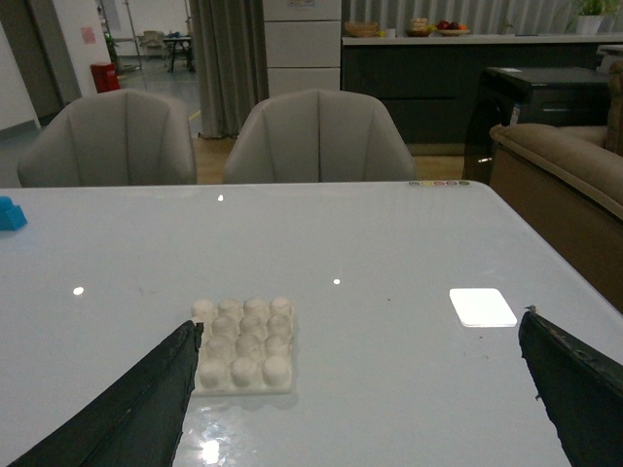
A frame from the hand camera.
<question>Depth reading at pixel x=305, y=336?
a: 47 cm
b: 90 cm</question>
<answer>a: 47 cm</answer>
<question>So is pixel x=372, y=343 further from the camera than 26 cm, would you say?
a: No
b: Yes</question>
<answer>b: Yes</answer>
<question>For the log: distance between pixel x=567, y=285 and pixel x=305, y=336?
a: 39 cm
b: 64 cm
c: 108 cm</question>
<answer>a: 39 cm</answer>
